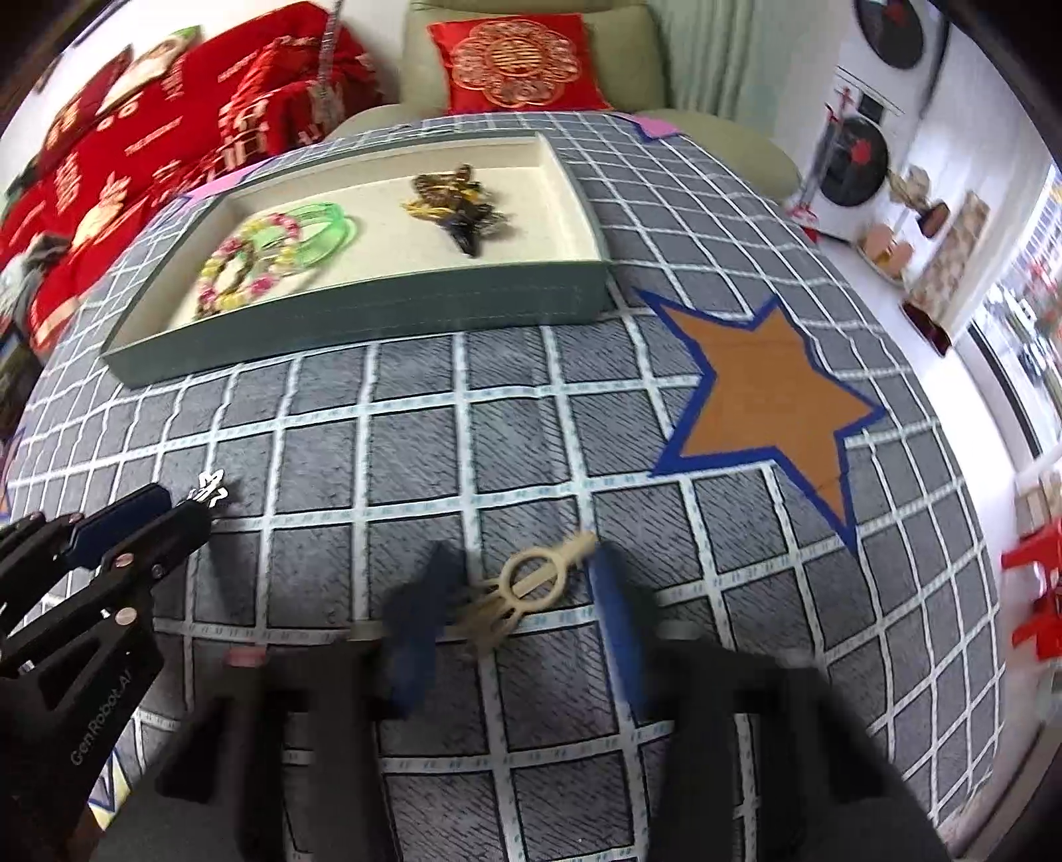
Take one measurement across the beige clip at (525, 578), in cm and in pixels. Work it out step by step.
Real size ~ 1.9 cm
Edges: (510, 557), (547, 608)
Apparent size = sqrt((547 - 510)**2 + (608 - 557)**2) = 63 px
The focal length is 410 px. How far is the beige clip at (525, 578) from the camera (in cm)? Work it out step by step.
Distance from the camera = focal length * real size / apparent size = 410 * 1.9 / 63 = 12.4 cm
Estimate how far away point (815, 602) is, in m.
0.12
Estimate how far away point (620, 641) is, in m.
0.08
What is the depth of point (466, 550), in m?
0.13
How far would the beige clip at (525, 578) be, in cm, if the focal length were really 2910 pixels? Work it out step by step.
Distance from the camera = focal length * real size / apparent size = 2910 * 1.9 / 63 = 87.8 cm
